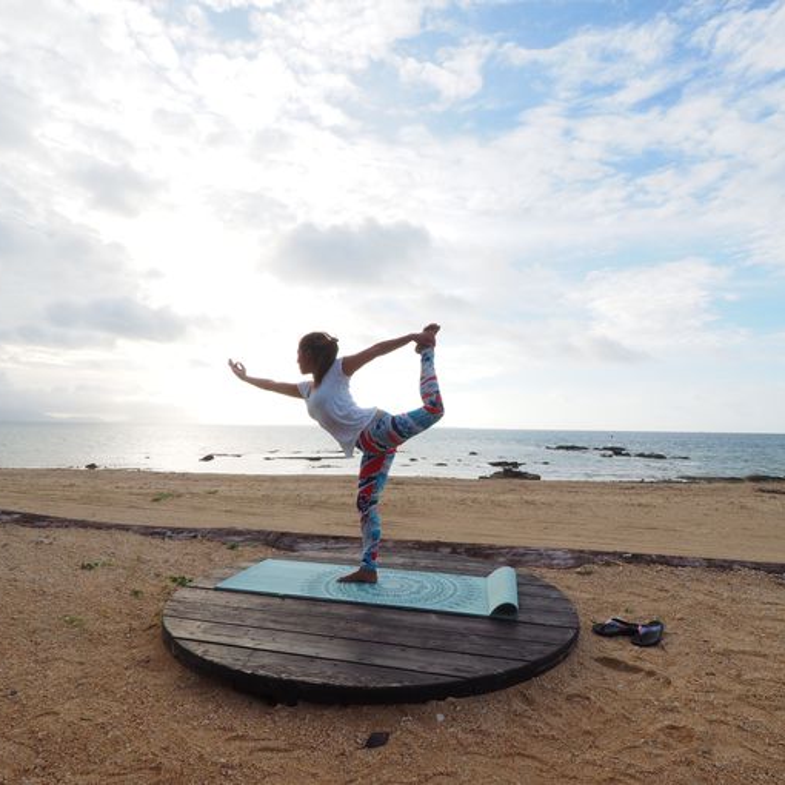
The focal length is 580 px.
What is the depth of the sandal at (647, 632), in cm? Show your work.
Edge pixels: (631, 636), (662, 636)
True size ≈ 23.9 cm
Size in pixels = 662 − 631 = 31 px
Distance from the camera = focal length × true size ÷ size in pixels = 580 × 23.9 ÷ 31 = 447.2 cm
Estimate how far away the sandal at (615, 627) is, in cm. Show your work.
Edge pixels: (591, 627), (638, 627)
True size ≈ 37.4 cm
Size in pixels = 638 − 591 = 47 px
Distance from the camera = focal length × true size ÷ size in pixels = 580 × 37.4 ÷ 47 = 461.5 cm
